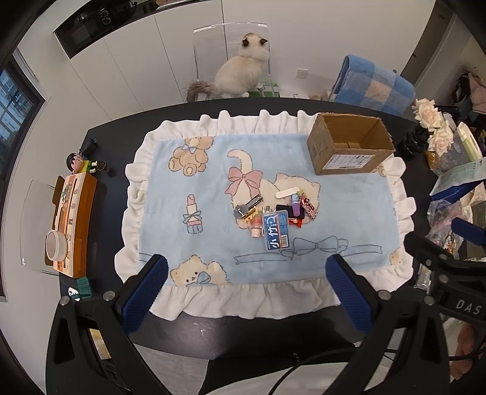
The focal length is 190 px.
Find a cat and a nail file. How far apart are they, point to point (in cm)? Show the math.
Cat: pixel (240, 73), depth ≈ 82.6 cm
Nail file: pixel (287, 192), depth ≈ 45.1 cm
Offset in the image plane ≈ 67.4 cm
Depth offset = 82.6 − 45.1 = 37.5 cm
Distance = √(offset in the image plane² + depth offset²) = √(67.4² + 37.5²) = 77.1 cm
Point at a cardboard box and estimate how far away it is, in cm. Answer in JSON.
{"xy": [343, 143], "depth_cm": 49.4}
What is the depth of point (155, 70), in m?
1.05
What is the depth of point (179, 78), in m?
1.17
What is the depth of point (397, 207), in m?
0.43
